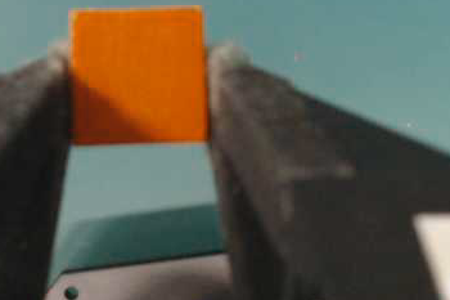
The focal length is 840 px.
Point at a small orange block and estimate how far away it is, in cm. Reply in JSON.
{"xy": [138, 74], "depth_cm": 14.6}
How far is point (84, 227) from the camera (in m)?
0.32
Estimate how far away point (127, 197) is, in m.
0.32
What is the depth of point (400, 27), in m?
0.31
